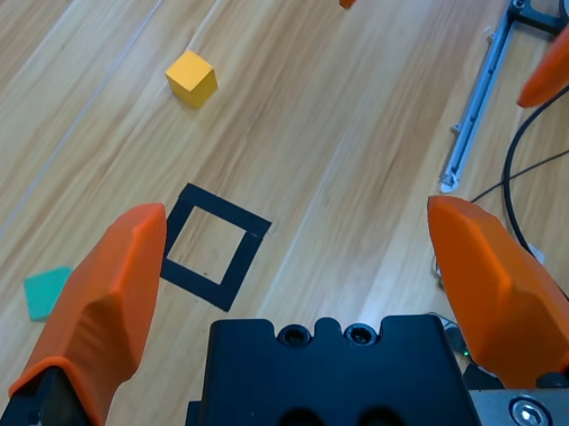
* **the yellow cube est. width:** 2.1 inches.
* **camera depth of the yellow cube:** 18.8 inches.
